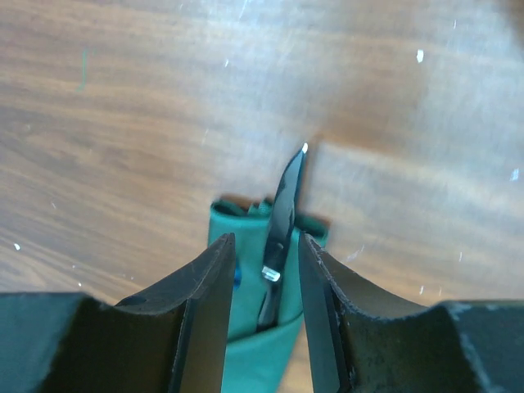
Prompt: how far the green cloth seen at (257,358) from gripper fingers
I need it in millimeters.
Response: Approximately 191 mm.

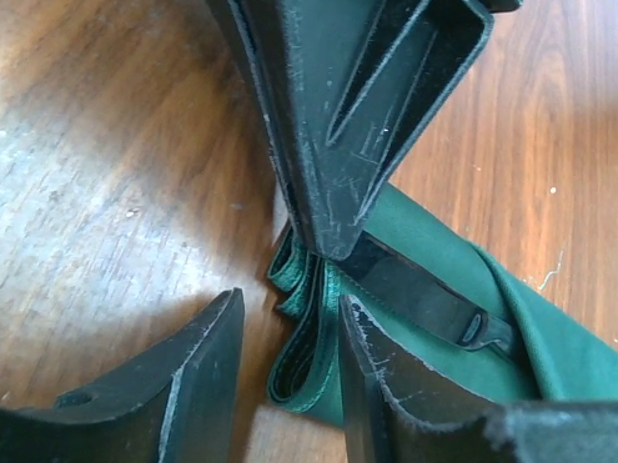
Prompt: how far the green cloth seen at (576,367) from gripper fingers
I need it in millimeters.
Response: Approximately 169 mm.

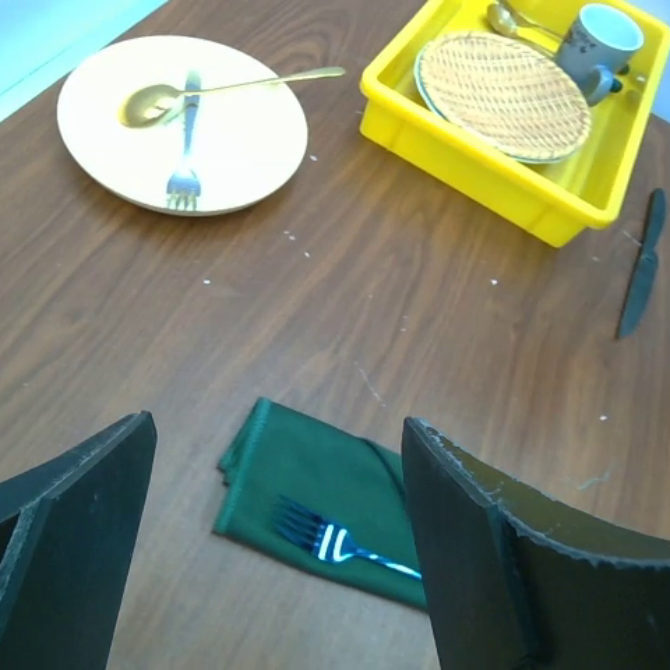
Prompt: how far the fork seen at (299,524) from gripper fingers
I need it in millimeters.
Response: Approximately 206 mm.

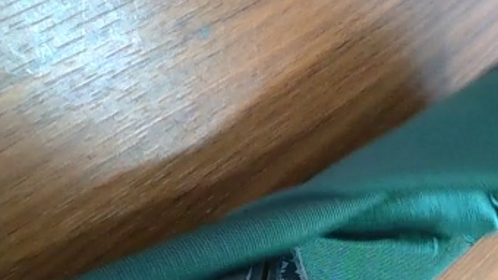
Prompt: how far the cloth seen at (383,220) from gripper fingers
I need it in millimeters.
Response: Approximately 31 mm.

